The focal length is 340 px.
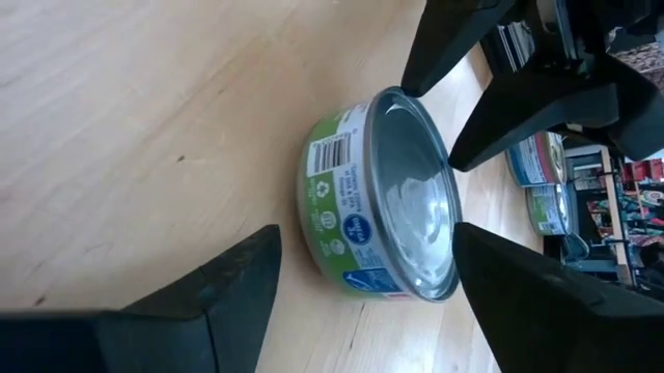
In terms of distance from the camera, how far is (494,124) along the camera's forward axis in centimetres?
17.6

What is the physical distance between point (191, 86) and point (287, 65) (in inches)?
1.80

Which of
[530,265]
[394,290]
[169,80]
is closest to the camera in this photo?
[530,265]

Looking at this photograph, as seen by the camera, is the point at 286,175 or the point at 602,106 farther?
the point at 602,106

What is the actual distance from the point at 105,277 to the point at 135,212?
0.017m

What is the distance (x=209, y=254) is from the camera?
0.331 ft

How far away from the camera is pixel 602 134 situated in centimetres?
19.5

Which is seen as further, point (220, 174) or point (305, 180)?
point (305, 180)

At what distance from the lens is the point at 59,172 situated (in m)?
0.077

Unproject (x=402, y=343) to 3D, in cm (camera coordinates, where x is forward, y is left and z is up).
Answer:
(16.7, -3.6, -7.9)

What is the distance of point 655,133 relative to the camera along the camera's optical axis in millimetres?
181

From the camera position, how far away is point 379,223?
0.368ft

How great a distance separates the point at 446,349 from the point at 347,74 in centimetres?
16.9

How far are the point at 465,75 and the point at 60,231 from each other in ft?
1.089

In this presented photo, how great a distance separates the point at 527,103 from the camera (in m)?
0.174

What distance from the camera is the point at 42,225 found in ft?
0.239

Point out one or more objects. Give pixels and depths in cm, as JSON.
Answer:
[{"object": "tin", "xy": [362, 207], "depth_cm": 11.5}]

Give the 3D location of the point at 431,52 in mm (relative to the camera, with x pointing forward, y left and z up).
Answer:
(144, -43, 57)
